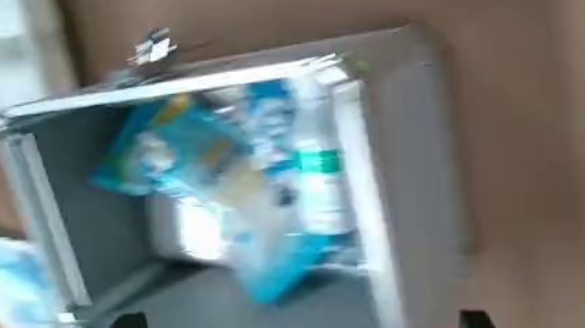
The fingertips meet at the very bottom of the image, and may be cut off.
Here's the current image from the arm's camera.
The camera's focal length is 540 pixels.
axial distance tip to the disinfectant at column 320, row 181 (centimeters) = 15.0
